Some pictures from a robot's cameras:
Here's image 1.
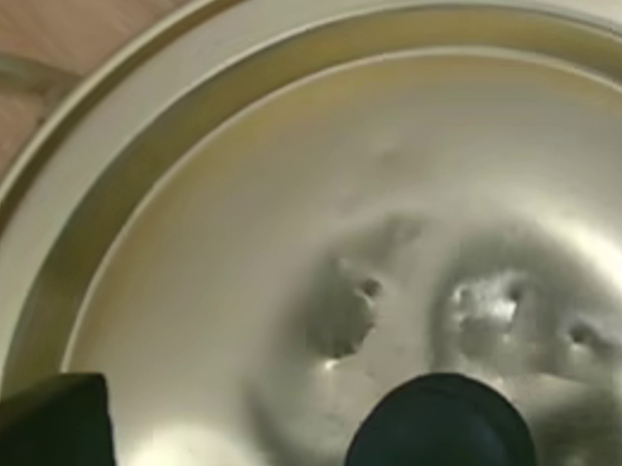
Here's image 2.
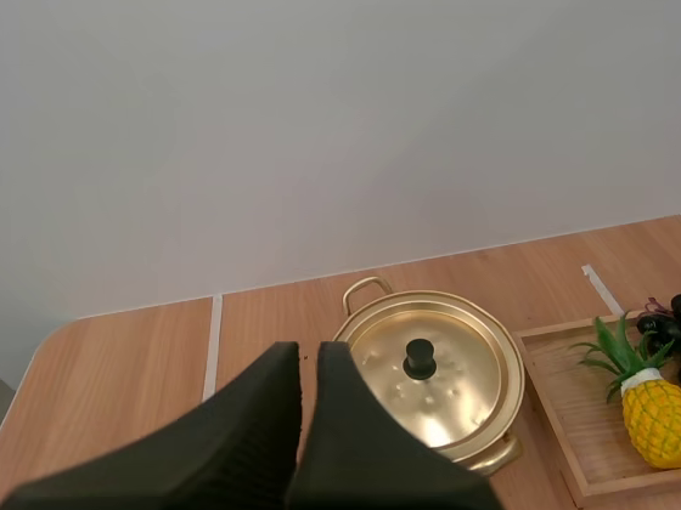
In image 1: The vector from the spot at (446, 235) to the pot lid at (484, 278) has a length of 9 mm.
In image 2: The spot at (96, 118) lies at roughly 432 mm from the camera.
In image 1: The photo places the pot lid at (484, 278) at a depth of 147 mm.
